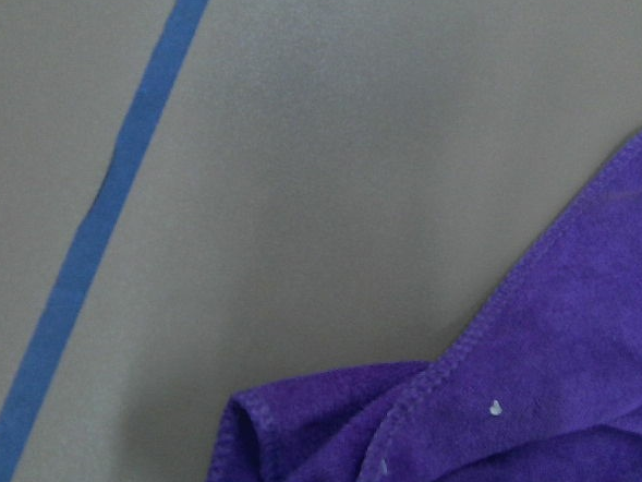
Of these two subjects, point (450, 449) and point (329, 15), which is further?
point (329, 15)

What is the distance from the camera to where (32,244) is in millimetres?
154

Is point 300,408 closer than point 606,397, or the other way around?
point 300,408

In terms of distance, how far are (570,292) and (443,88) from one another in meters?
0.090

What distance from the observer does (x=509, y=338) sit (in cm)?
17.4

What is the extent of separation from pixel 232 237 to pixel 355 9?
0.095m

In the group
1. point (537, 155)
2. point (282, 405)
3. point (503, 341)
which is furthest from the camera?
point (537, 155)

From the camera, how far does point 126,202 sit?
16.2 centimetres

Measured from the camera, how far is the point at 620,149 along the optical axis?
19.8 cm

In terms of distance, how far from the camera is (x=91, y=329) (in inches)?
6.12

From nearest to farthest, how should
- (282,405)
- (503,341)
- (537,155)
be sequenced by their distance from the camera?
(282,405), (503,341), (537,155)

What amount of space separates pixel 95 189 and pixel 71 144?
0.016 meters

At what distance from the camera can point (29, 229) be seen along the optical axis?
0.508 feet

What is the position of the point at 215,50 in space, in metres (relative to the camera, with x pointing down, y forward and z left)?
(-0.065, 0.173, 0.036)

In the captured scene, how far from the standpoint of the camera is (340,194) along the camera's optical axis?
17.7 cm

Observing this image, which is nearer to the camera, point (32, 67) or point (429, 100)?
point (32, 67)

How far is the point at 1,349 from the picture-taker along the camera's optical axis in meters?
0.150

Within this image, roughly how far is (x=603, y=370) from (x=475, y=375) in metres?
0.051

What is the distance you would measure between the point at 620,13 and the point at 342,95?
129 mm

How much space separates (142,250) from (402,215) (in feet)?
0.294

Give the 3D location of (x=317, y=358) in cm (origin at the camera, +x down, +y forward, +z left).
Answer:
(3.9, 16.9, 0.1)

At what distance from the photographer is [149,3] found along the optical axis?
17.0 cm

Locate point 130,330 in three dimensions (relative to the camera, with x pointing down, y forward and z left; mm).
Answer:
(28, 158, 60)
